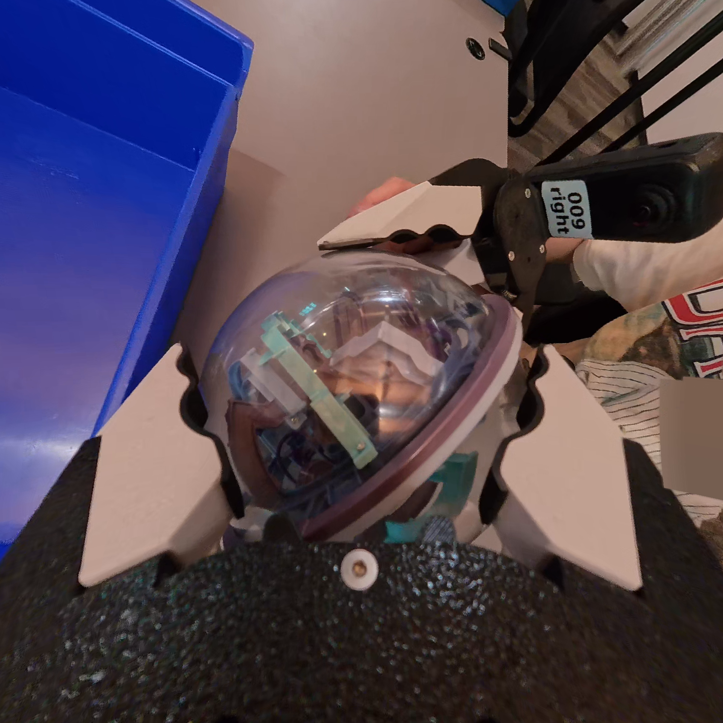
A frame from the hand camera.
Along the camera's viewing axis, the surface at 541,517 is 62 millimeters out.
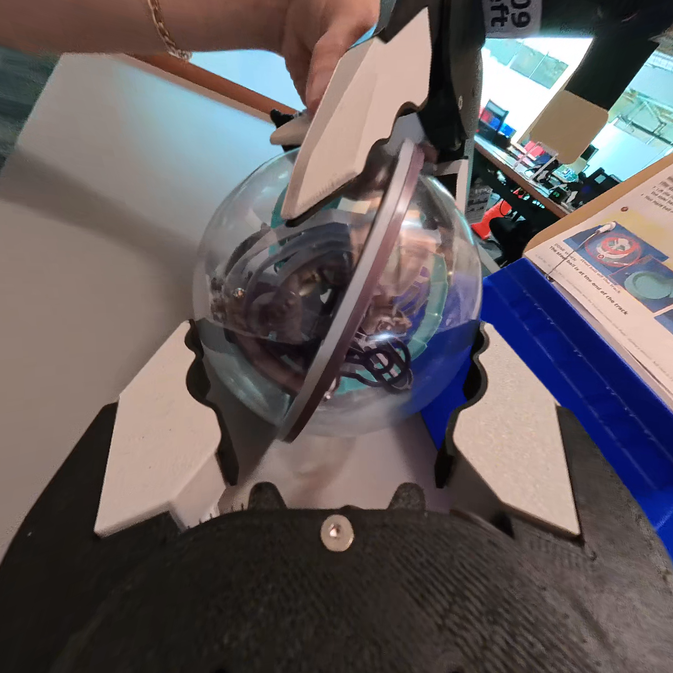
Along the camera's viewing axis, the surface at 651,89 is 4549 millimeters out.
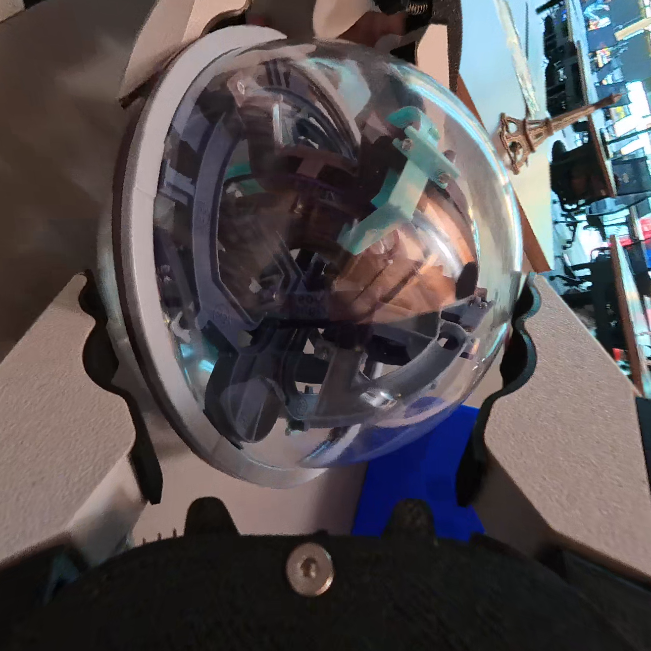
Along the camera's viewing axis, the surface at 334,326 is 108 millimeters out.
